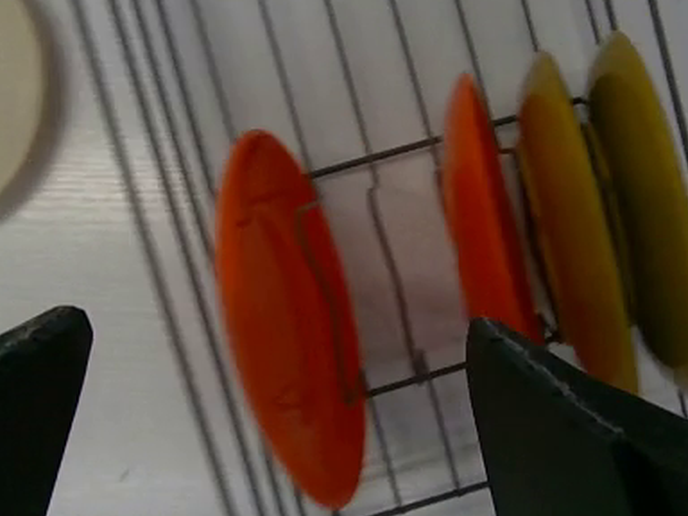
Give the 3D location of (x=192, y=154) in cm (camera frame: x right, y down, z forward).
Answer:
(-7.6, -5.1, 34.7)

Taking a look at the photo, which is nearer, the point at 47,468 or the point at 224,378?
the point at 47,468

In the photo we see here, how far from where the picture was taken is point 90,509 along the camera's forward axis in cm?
35.1

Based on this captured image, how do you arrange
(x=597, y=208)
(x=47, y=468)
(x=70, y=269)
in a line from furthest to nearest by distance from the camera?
(x=70, y=269) > (x=597, y=208) > (x=47, y=468)

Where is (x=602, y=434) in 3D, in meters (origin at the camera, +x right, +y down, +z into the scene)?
(0.031, 0.021, 0.086)

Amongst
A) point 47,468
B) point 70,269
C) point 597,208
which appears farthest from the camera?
point 70,269

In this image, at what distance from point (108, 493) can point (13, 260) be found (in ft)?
0.418

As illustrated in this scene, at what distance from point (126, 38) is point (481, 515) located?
30.5 cm

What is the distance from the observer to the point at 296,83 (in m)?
0.351

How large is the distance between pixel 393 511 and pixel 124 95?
25.2 cm

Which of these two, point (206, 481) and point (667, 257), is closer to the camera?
point (667, 257)

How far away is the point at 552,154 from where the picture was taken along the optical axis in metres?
0.251

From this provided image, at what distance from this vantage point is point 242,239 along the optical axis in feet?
0.744

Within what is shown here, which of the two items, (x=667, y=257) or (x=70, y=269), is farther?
(x=70, y=269)

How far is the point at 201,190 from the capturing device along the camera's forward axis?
0.349 metres

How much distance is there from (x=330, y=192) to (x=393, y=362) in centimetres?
9.3

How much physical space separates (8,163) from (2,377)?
0.820 ft

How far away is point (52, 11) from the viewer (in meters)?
0.336

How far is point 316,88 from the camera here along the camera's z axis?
352mm

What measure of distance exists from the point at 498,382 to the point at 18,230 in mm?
286

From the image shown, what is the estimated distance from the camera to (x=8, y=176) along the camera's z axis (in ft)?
1.063

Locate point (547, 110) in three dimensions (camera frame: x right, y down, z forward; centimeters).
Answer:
(7.2, -5.3, 25.5)

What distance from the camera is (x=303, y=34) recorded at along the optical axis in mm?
350
